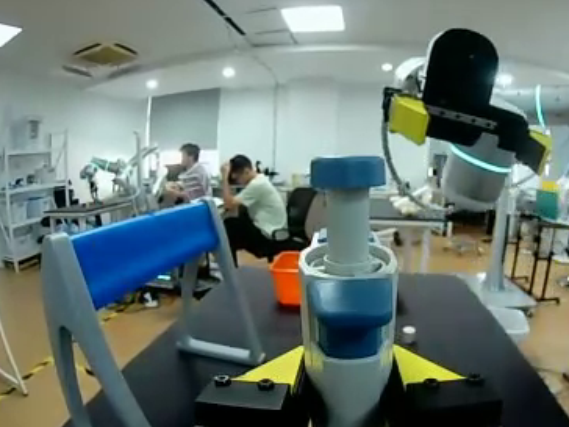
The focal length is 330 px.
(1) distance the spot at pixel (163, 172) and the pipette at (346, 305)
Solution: around 11.6 feet
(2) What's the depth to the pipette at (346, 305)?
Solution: around 0.2 feet
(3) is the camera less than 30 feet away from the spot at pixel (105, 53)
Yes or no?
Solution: yes
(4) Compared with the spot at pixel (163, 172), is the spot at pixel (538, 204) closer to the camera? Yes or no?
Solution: yes
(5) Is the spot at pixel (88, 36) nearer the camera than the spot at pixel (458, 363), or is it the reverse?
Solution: the spot at pixel (458, 363)
